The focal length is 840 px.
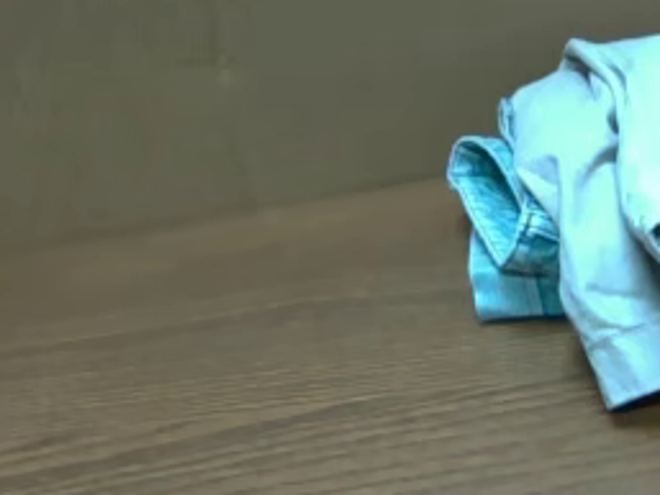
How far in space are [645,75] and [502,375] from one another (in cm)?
17.9

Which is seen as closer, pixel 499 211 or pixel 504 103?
pixel 499 211

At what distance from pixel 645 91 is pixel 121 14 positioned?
1.144ft

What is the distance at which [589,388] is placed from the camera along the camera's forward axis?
387mm

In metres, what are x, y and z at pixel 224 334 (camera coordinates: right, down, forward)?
(-0.062, 0.052, 0.496)

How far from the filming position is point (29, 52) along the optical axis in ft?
1.937

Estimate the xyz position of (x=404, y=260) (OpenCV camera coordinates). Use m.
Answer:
(0.048, 0.008, 0.531)

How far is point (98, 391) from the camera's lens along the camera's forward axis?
18.52 inches

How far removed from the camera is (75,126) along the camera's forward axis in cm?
62.0

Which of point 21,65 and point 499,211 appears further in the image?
point 21,65

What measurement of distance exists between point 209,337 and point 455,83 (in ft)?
0.830

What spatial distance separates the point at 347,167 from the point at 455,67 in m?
0.109

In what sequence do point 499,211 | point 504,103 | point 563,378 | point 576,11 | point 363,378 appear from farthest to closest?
1. point 576,11
2. point 504,103
3. point 499,211
4. point 363,378
5. point 563,378

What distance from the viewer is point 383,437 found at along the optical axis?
386 mm

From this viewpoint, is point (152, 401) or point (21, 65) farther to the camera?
point (21, 65)

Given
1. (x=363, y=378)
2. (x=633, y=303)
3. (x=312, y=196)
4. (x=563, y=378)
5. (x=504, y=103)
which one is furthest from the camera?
(x=312, y=196)

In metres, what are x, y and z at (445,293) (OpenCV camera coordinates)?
(0.068, 0.027, 0.486)

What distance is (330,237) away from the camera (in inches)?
22.95

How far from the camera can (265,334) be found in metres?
0.486

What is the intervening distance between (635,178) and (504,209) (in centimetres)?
12.8

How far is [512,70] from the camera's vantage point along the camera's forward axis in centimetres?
58.5

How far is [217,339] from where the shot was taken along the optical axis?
0.492 metres

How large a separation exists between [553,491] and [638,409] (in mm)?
62
